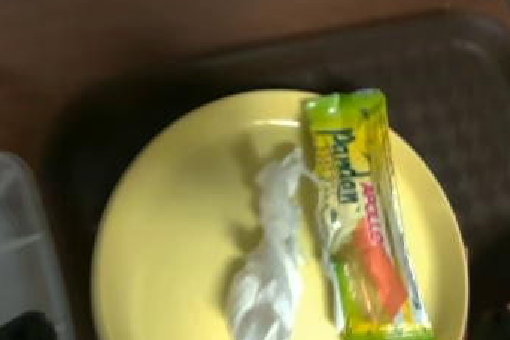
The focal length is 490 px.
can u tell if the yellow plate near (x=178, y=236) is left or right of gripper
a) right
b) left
b
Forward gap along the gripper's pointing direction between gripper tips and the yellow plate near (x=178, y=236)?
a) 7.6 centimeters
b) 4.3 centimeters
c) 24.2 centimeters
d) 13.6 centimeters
d
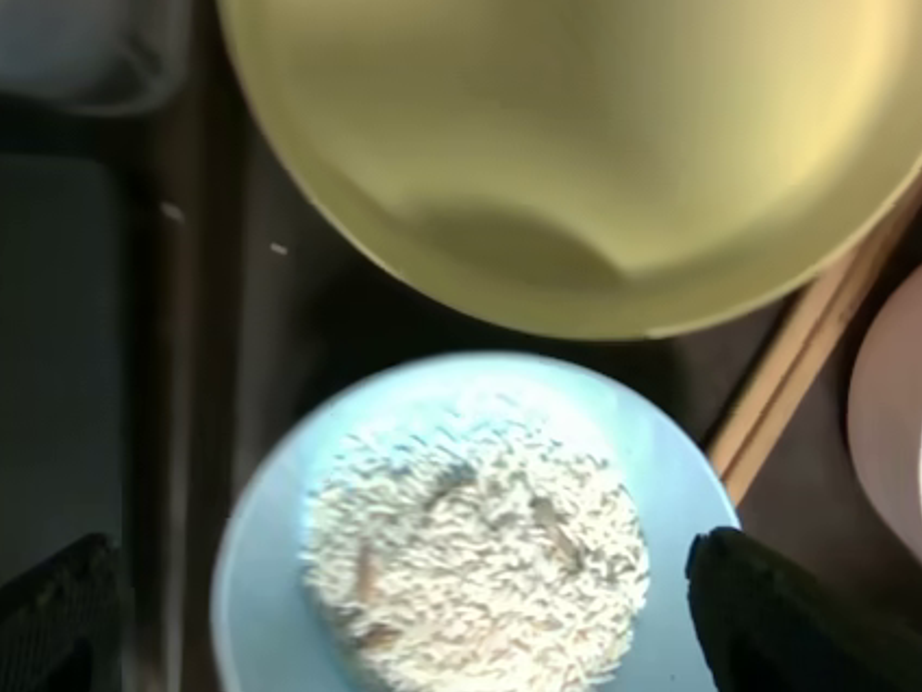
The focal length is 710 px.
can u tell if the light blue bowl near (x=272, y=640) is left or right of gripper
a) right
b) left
b
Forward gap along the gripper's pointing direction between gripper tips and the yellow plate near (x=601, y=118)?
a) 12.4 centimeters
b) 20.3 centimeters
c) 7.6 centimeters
a
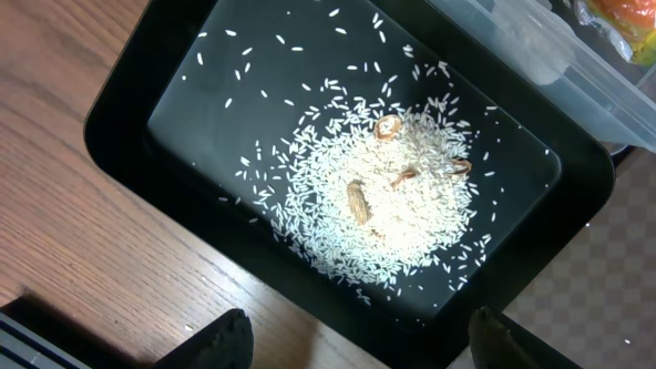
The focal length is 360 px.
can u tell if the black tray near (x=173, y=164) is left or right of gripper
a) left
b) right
a
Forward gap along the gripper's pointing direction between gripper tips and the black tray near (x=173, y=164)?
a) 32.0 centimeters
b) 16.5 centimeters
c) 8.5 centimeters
b
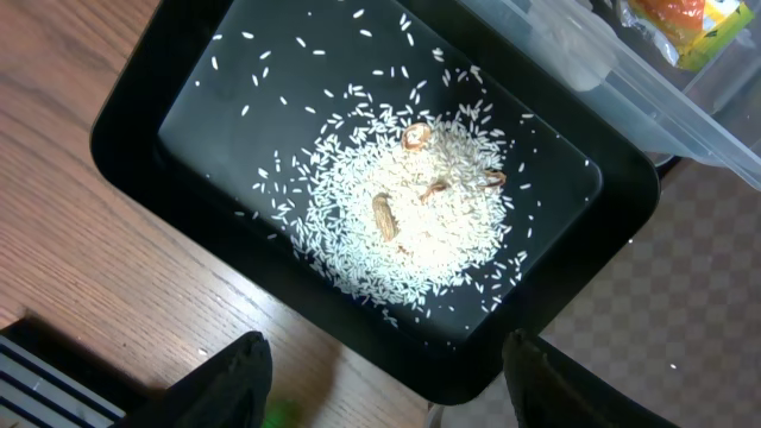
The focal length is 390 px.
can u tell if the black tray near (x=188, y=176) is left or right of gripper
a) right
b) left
b
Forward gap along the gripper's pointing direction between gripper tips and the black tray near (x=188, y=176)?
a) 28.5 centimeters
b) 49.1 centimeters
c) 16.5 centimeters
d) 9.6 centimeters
c
